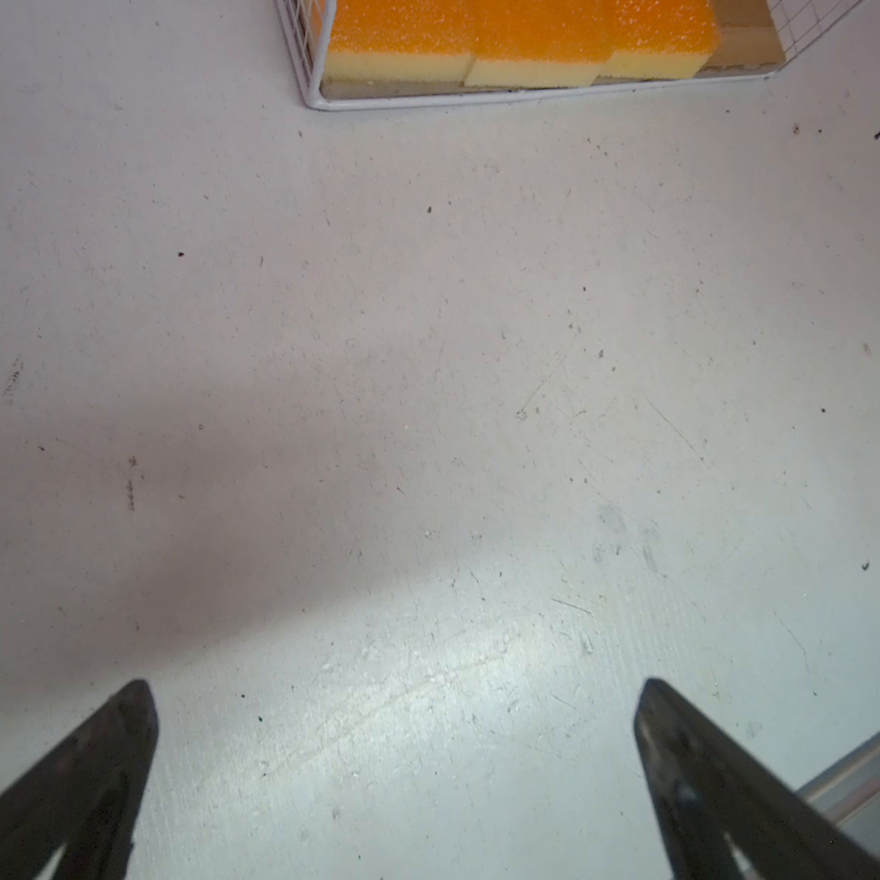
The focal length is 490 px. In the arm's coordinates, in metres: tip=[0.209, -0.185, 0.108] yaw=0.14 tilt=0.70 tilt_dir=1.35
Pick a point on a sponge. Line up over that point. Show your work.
Sponge: at (666, 34)
Where the gripper would land: (312, 623)
Gap right in the image: about 0.157 m
Gap up in the image: about 0.254 m
Image right, in the arm's axes = (cos(yaw), sin(yaw)) = (cos(0.14), sin(0.14)) = (0.990, 0.140)
Image up, in the arm's axes = (-sin(yaw), cos(yaw)) = (-0.140, 0.990)
Move = gap right * image right + gap up * image up = 0.157 * (0.990, 0.140) + 0.254 * (-0.140, 0.990) = (0.120, 0.273) m
New position = tip + move = (0.209, -0.185) + (0.120, 0.273) = (0.329, 0.088) m
Distance to move = sqrt(0.120^2 + 0.273^2) = 0.298 m
Lined up before moving (within 0.02 m)? 0.298 >= 0.02, so no
